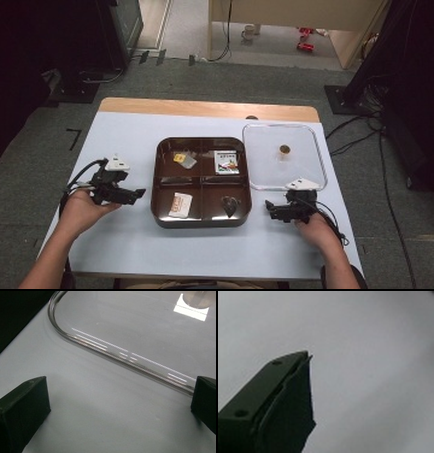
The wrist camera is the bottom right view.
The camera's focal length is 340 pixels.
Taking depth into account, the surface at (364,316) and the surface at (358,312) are 4 mm apart.
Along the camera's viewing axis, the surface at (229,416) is 71 mm out.
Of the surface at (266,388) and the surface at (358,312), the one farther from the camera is the surface at (358,312).
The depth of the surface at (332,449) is 151 mm.
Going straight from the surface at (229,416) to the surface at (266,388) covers 12 mm.
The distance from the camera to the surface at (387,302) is 165 mm.
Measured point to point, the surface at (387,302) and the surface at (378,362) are 31 mm apart.
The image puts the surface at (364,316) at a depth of 166 mm.
